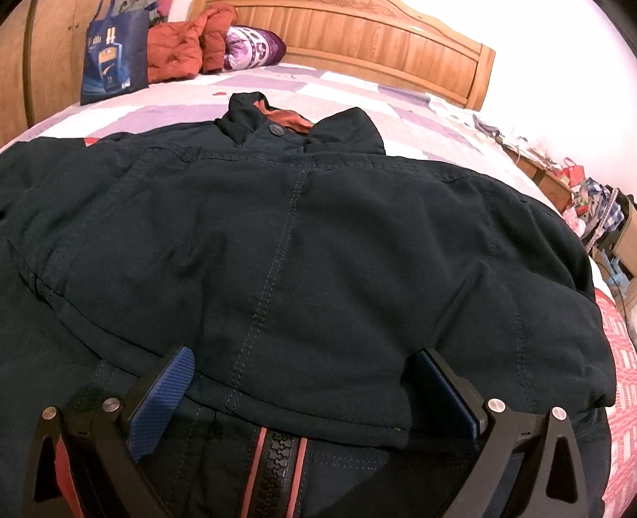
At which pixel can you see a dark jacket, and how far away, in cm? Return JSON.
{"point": [298, 250], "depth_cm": 13.1}
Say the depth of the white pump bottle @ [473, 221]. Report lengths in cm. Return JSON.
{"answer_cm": null}
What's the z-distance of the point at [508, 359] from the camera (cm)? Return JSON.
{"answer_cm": 10.1}
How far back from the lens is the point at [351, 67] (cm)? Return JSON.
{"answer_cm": 128.7}
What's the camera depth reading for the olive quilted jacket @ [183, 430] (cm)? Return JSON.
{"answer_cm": null}
